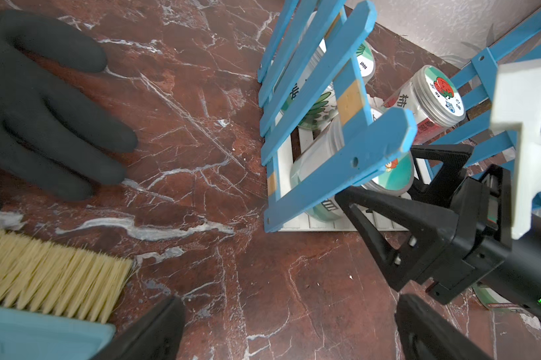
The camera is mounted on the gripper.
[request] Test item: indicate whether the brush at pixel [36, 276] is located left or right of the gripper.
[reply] Left.
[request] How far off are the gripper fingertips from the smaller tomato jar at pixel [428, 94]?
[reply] 11.5 in.
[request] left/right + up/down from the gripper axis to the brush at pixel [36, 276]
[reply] Left 6.3 in, then down 1.0 in.
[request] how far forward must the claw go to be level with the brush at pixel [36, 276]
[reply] 1.5 in.
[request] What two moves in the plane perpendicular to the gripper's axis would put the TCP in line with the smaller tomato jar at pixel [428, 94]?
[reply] Right 6.8 in, then up 2.1 in.
